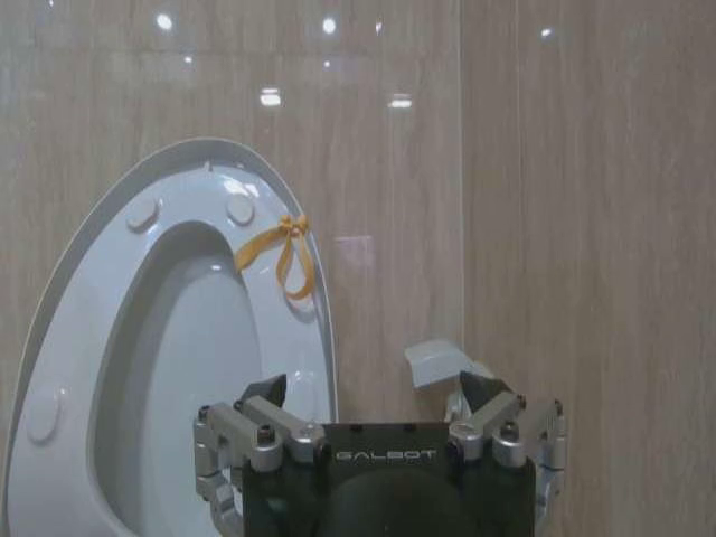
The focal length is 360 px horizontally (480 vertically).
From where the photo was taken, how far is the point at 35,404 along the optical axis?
0.41 m

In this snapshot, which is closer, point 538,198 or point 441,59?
point 538,198

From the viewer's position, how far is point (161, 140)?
761 mm

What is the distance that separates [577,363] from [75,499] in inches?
22.96

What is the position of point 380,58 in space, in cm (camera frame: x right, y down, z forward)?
(4.2, -35.2, 79.1)

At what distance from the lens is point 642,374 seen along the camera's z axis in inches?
12.95

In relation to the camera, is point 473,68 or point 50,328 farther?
point 473,68

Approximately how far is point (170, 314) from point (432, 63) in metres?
0.65

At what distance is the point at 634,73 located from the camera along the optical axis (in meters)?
0.34

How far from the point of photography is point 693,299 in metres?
0.28

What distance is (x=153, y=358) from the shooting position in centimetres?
49.6

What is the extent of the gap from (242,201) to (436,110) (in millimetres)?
486

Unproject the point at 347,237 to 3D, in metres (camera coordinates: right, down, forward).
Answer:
(-0.031, -0.056, 0.778)

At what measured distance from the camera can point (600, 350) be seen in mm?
383

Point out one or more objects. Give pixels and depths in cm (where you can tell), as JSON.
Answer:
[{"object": "raised lid", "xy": [168, 370], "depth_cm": 50.1}, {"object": "tie", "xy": [289, 248]}]

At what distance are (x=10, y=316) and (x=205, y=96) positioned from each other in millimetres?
508

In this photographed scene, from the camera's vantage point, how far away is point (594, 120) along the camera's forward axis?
1.277ft
